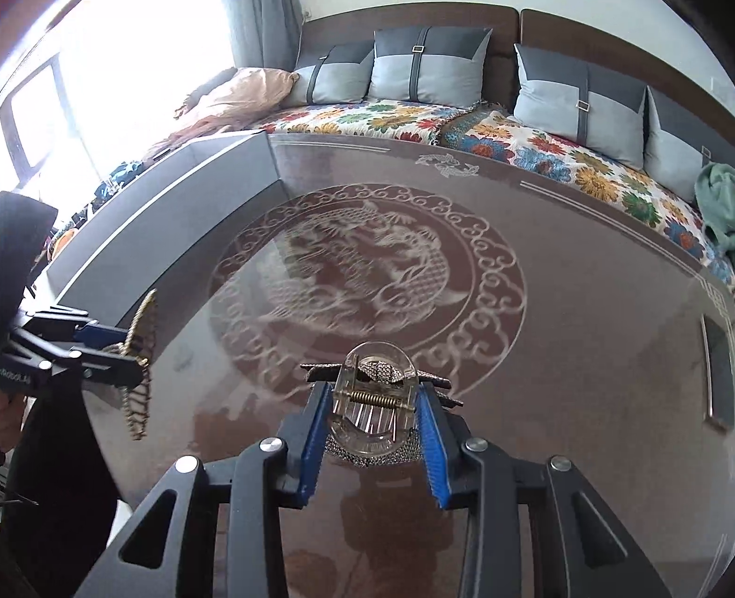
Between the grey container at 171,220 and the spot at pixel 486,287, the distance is 0.41 metres.
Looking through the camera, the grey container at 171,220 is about 0.33 metres away.
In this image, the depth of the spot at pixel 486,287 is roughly 0.26 metres.
